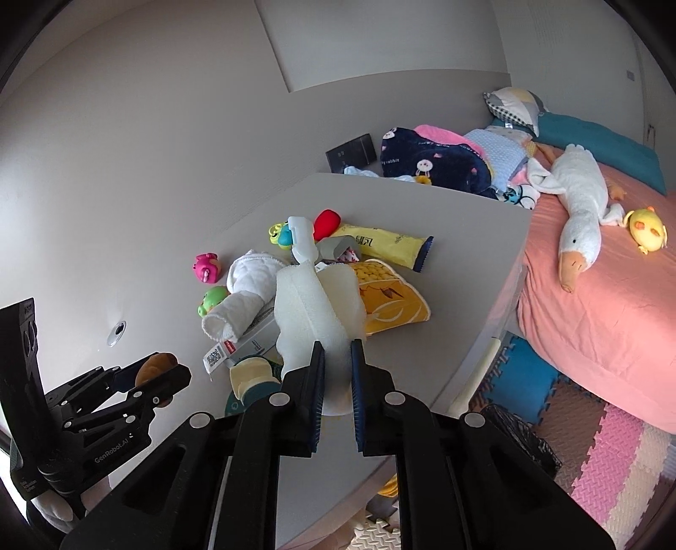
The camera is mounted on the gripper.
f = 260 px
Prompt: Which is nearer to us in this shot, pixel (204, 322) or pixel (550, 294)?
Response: pixel (204, 322)

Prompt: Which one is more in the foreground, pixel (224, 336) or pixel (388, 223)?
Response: pixel (224, 336)

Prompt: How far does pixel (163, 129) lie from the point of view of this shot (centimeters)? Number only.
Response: 32.8

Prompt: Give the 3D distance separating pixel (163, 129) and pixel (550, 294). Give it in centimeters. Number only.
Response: 99.8

